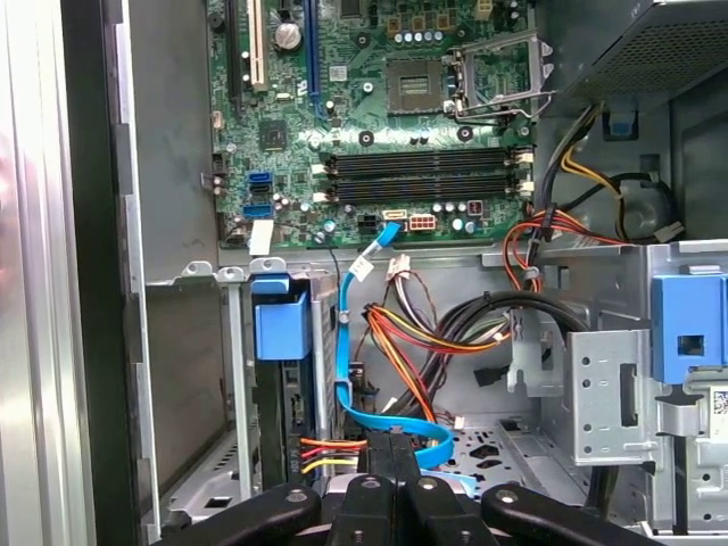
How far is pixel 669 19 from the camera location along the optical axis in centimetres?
20.8

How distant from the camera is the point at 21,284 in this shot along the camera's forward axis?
0.38m

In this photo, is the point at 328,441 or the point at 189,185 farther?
the point at 189,185

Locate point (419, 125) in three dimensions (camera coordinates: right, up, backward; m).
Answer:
(0.042, 0.117, -0.342)

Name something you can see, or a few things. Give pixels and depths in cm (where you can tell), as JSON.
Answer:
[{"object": "flat blue cable", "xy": [347, 340]}, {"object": "motherboard", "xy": [387, 113], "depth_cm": 34.2}]

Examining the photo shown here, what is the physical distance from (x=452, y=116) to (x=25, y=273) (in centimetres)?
37.8

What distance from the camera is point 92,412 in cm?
19.9

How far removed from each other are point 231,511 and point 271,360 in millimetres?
115

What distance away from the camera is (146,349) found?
0.20 m

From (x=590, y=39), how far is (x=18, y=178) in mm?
444

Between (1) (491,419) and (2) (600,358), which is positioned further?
(1) (491,419)

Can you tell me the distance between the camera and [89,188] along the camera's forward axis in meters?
0.20

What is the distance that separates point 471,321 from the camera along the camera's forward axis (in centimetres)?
31.4

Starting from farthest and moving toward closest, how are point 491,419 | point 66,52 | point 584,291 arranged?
point 491,419
point 584,291
point 66,52

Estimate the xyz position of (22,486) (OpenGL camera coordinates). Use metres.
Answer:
(-0.297, -0.180, -0.386)

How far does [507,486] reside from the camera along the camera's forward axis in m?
0.11

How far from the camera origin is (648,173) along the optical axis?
0.34 metres

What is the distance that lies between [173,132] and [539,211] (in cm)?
26.4
